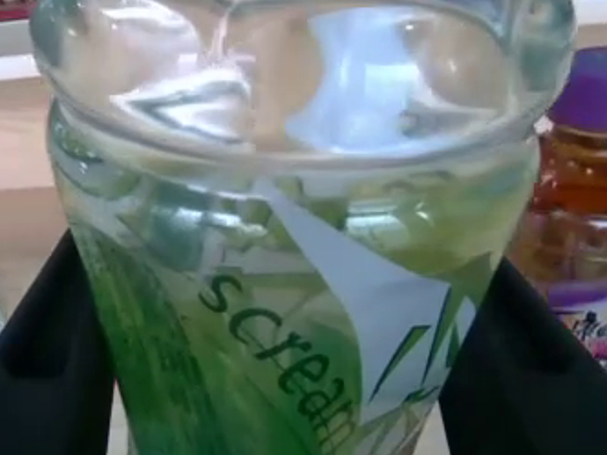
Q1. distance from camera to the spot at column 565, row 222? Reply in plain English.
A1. That's 200 millimeters.

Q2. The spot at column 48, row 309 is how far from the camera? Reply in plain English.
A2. 89 millimeters, roughly.

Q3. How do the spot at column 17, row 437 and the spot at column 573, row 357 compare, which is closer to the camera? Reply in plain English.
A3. That's the spot at column 17, row 437.

